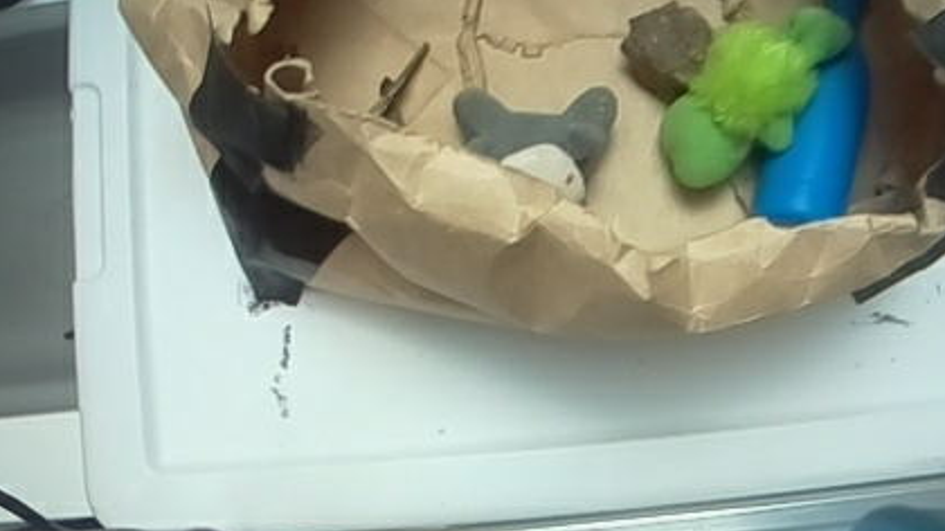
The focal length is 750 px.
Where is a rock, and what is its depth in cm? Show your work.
Pixel: (667, 41)
Edge pixels: (638, 82), (691, 7)
Size in pixels = √((691 - 638)² + (82 - 7)²) = 92 px
Real size ≈ 3.4 cm
Depth = focal length · real size / size in pixels = 750 · 3.4 / 92 = 27.7 cm
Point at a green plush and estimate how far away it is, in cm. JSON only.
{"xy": [743, 93], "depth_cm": 25.5}
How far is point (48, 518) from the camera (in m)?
0.291
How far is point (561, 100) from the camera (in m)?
0.301
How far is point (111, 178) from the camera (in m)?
0.296
